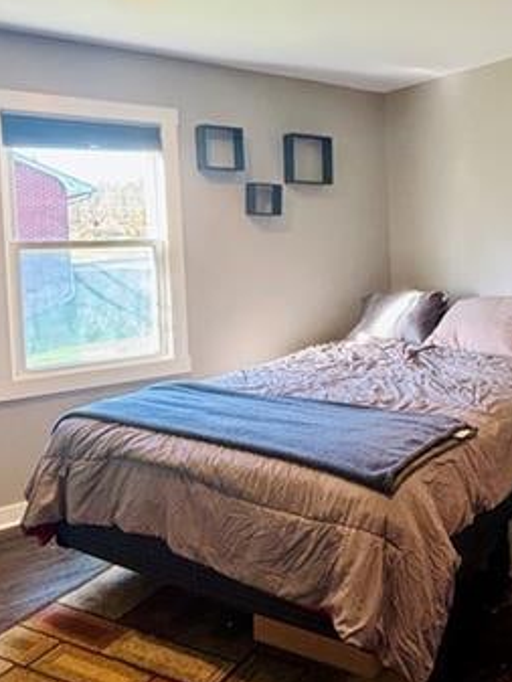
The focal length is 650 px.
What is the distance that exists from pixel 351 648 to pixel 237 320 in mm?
2429

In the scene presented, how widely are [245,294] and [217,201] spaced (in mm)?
606

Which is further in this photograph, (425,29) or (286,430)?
(425,29)

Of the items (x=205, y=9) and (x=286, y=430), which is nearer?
(x=286, y=430)

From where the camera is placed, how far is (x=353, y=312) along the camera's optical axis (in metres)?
4.62

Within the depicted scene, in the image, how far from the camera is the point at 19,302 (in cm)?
354

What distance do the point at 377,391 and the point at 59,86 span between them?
7.43ft

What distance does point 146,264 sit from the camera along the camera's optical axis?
3895mm

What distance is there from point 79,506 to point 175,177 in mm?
1972

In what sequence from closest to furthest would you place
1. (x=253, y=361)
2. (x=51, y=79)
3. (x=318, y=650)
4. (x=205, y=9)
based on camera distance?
(x=318, y=650) → (x=205, y=9) → (x=51, y=79) → (x=253, y=361)

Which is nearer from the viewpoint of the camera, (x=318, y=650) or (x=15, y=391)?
(x=318, y=650)

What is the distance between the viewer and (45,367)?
12.0 ft

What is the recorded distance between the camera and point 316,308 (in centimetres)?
447

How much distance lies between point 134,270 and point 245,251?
0.69 metres

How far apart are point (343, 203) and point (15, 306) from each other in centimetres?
215

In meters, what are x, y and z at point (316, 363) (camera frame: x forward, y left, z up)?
(3.64, -0.36, -0.10)

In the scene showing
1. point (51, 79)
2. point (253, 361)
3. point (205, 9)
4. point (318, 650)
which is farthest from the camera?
point (253, 361)

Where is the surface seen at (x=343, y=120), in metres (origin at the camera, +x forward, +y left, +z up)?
(4.40, -0.62, 1.56)

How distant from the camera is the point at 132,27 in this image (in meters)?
3.24

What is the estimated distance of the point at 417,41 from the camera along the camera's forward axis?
3249 mm

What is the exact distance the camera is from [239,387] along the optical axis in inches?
123

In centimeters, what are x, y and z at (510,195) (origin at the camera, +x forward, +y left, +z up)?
(358, -151, 87)

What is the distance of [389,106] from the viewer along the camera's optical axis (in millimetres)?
4485
